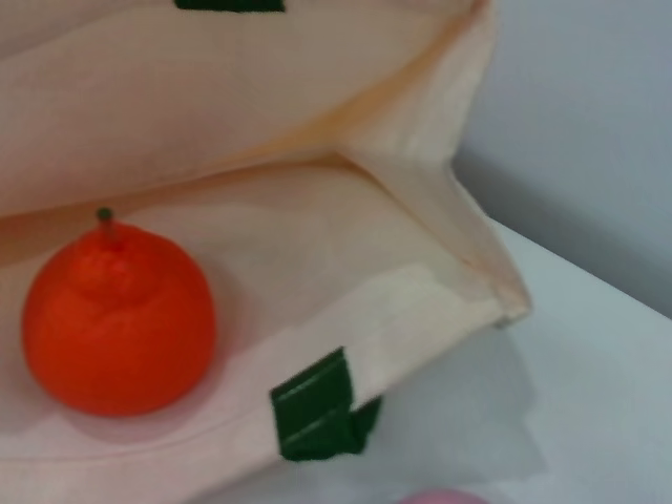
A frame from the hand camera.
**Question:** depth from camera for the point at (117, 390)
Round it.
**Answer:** 29 cm

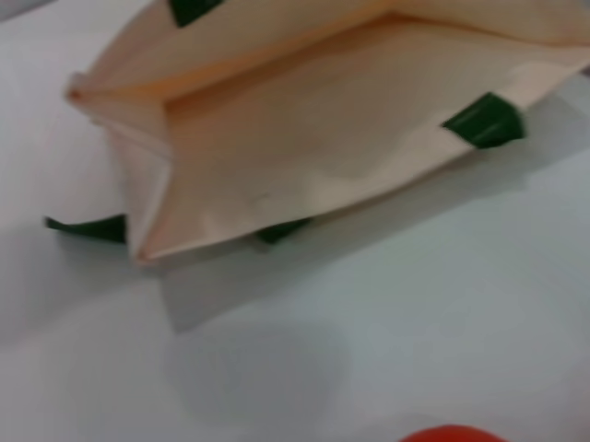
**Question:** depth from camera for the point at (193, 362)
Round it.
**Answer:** 33 cm

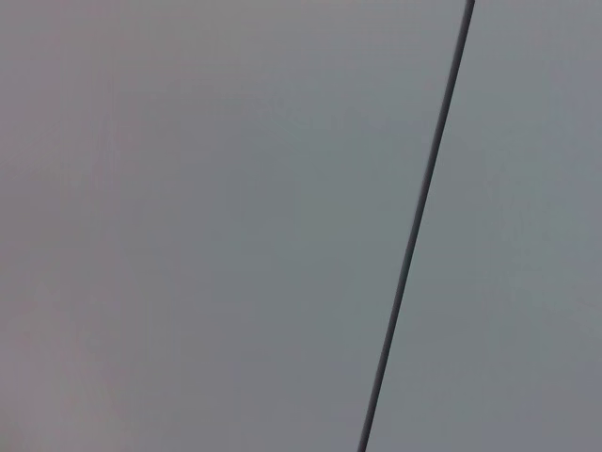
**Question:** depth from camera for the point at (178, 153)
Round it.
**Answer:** 39 cm

